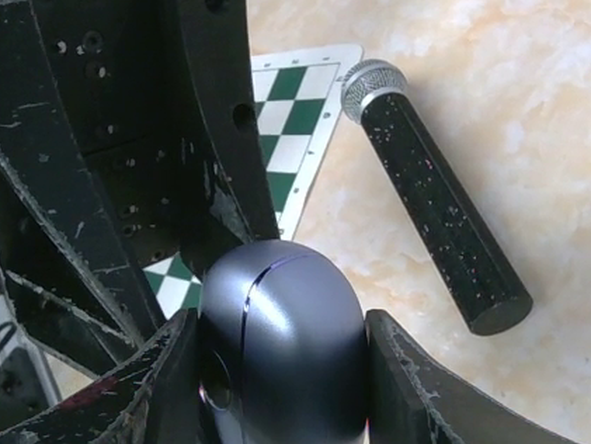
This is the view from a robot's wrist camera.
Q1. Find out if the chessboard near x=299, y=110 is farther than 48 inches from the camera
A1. No

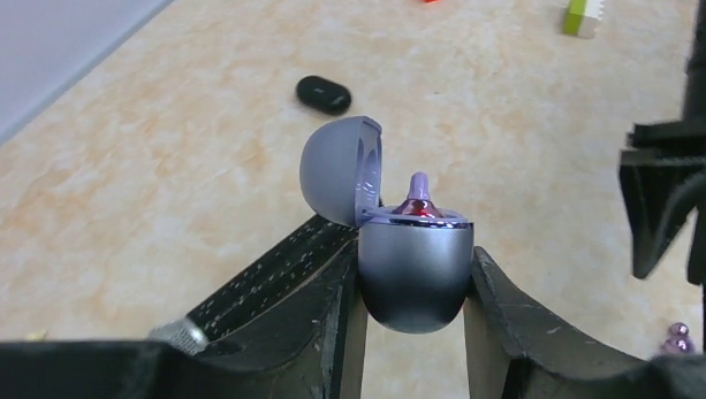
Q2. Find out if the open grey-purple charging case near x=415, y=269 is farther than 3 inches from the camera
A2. Yes

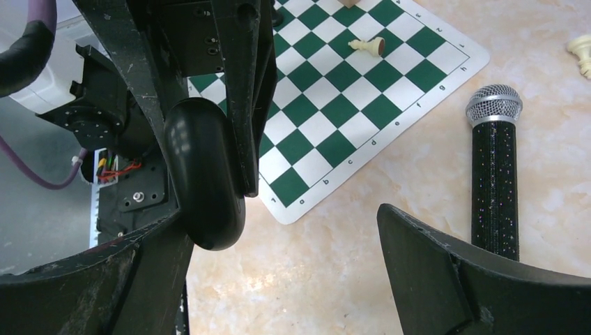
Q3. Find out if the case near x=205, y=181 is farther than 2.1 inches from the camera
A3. Yes

